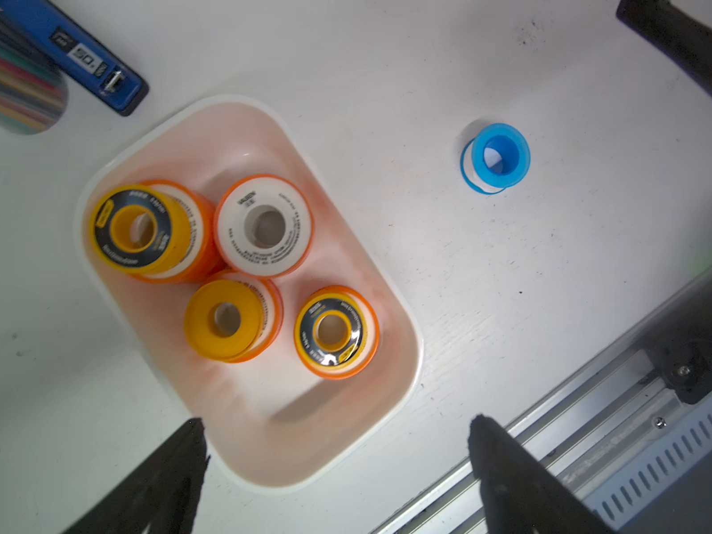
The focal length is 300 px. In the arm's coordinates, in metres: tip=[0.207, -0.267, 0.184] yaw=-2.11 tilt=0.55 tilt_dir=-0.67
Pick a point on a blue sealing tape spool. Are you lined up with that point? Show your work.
Blue sealing tape spool: pixel (491, 179)
Where the gripper would land: (335, 348)
Gap right in the picture ≈ 0.135 m
Gap up in the picture ≈ 0.130 m
Picture right, in the arm's axes = (cos(yaw), sin(yaw)) = (cos(-2.11), sin(-2.11)) = (-0.513, -0.858)
Picture up, in the arm's axes = (-sin(yaw), cos(yaw)) = (0.858, -0.513)
Move = gap right * picture right + gap up * picture up = 0.135 * (-0.513, -0.858) + 0.130 * (0.858, -0.513) = (0.042, -0.183) m
New position = tip + move = (0.207, -0.267) + (0.042, -0.183) = (0.249, -0.450) m
Distance to move = sqrt(0.042^2 + (-0.183)^2) = 0.188 m
Lined up (within 0.02 m)? 0.188 >= 0.02, so no
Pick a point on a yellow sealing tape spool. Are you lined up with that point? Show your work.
Yellow sealing tape spool: pixel (220, 336)
Where the gripper would land: (335, 348)
Gap right in the picture ≈ -0.087 m
Gap up in the picture ≈ 0.009 m
Picture right, in the arm's axes = (cos(yaw), sin(yaw)) = (cos(-2.11), sin(-2.11)) = (-0.513, -0.858)
Picture up, in the arm's axes = (-sin(yaw), cos(yaw)) = (0.858, -0.513)
Move = gap right * picture right + gap up * picture up = -0.087 * (-0.513, -0.858) + 0.009 * (0.858, -0.513) = (0.052, 0.070) m
New position = tip + move = (0.207, -0.267) + (0.052, 0.070) = (0.259, -0.197) m
Distance to move = sqrt(0.052^2 + 0.070^2) = 0.087 m
Lined up (within 0.02 m)? 0.087 >= 0.02, so no
